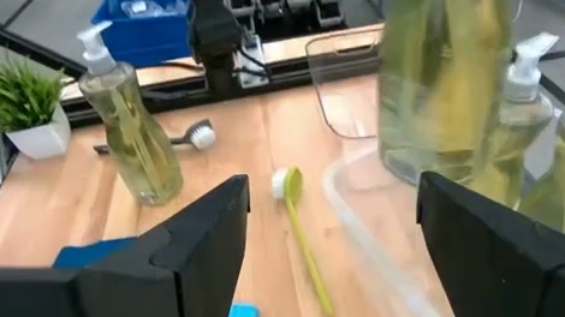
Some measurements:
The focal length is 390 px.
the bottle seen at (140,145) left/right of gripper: left
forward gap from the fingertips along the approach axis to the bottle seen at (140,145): 0.34 m
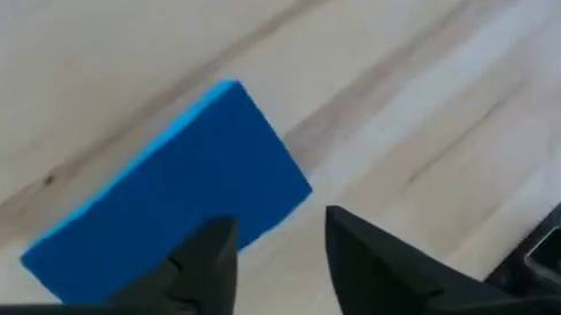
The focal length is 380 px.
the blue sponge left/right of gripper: left
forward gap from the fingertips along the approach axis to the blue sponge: 0.03 m
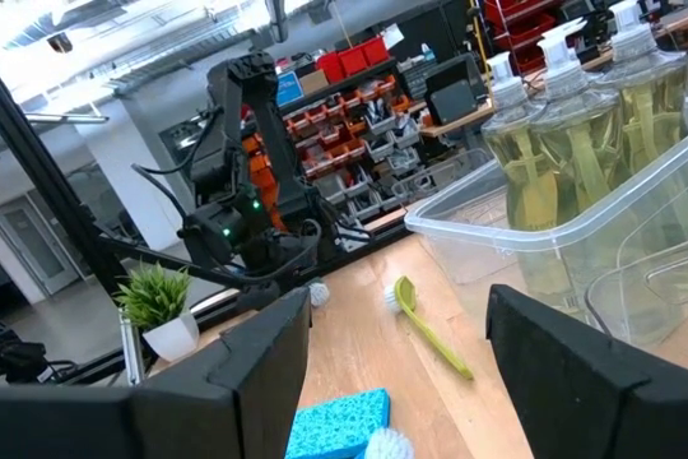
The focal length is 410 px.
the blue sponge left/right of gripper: left
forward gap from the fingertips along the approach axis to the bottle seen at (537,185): 0.24 m
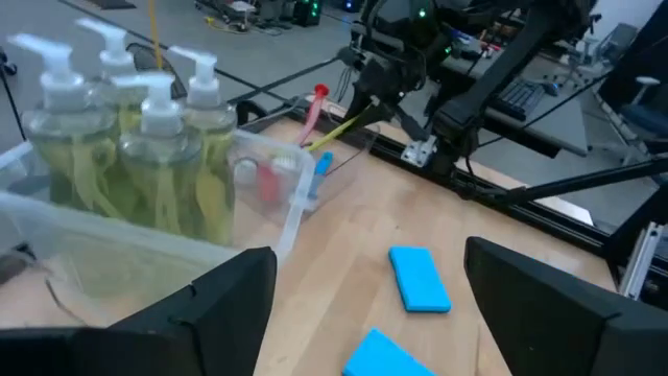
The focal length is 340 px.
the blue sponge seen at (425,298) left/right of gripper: right
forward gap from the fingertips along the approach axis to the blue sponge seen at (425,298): 0.27 m
